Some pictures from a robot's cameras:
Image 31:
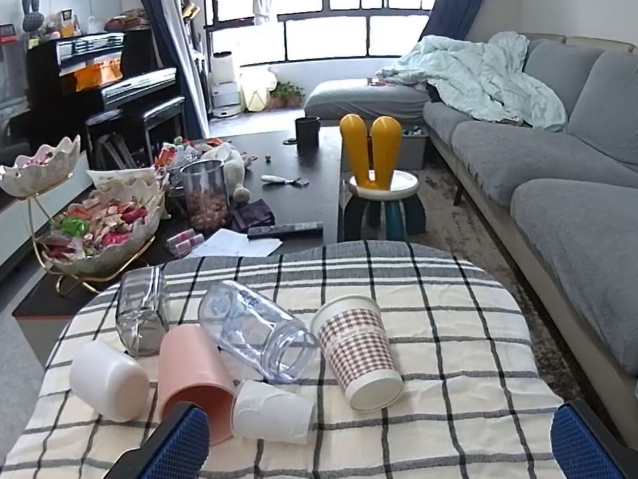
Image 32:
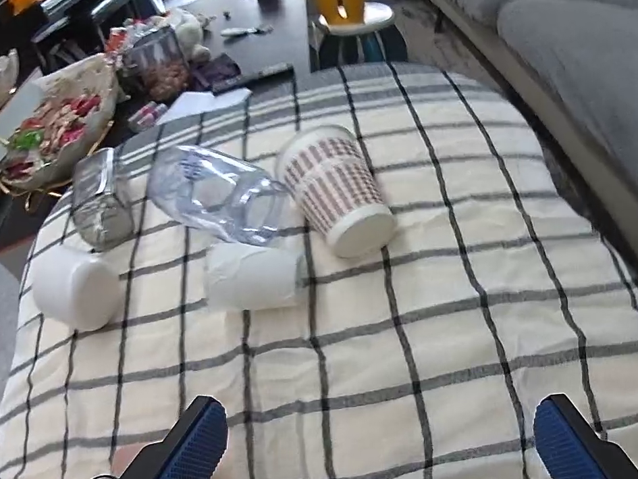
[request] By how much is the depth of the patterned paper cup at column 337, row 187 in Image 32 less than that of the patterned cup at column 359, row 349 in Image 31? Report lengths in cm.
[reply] 7.3
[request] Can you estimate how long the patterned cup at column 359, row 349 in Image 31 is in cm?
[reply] 11.0
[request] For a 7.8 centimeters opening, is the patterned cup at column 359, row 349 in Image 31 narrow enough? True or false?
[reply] true
